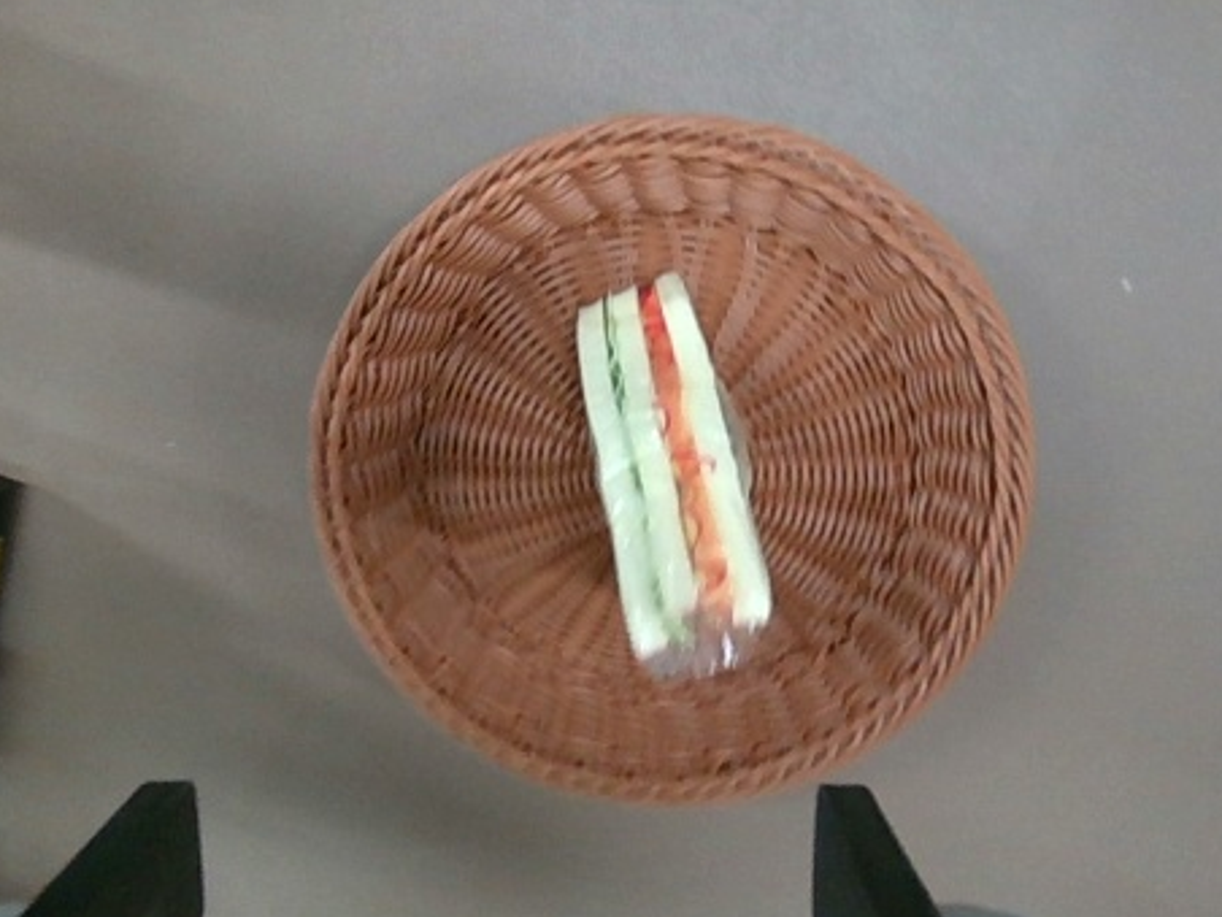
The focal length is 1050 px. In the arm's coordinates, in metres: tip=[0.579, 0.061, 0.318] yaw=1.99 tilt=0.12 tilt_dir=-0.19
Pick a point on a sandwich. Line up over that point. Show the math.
Sandwich: at (669, 477)
Going straight down, the gripper lands at: (602, 429)
Offset right in the image ≈ 0.026 m
Offset up in the image ≈ -0.013 m
Image right, in the arm's axes = (cos(yaw), sin(yaw)) = (cos(1.99), sin(1.99)) = (-0.407, 0.913)
Image up, in the arm's axes = (-sin(yaw), cos(yaw)) = (-0.913, -0.407)
Move = offset right × image right + offset up × image up = 0.026 × (-0.407, 0.913) + (-0.013) × (-0.913, -0.407) = (0.001, 0.029) m
New position = tip + move = (0.579, 0.061) + (0.001, 0.029) = (0.580, 0.090) m
Distance to move = √(0.001² + 0.029²) = 0.029 m
Lined up before the move (within 0.02 m)? 0.029 ≥ 0.02, so no
